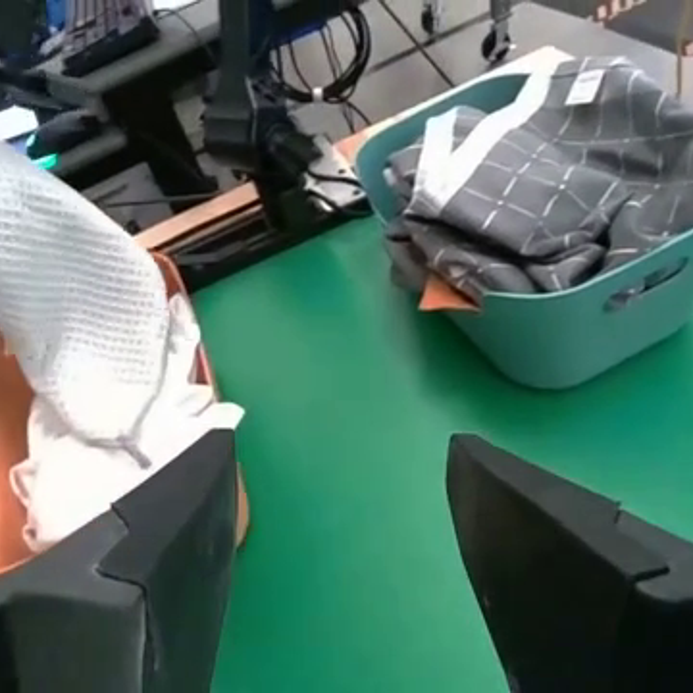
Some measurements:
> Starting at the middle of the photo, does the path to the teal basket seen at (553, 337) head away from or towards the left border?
away from
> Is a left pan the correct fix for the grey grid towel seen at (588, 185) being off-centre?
no
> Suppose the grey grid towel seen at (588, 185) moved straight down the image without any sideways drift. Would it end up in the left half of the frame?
no
